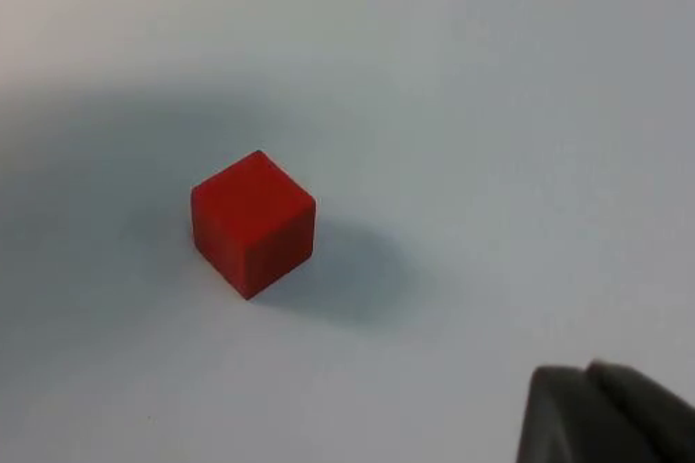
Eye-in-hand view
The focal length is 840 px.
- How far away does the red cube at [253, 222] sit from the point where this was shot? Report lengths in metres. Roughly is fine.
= 0.44
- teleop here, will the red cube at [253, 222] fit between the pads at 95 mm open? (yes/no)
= yes
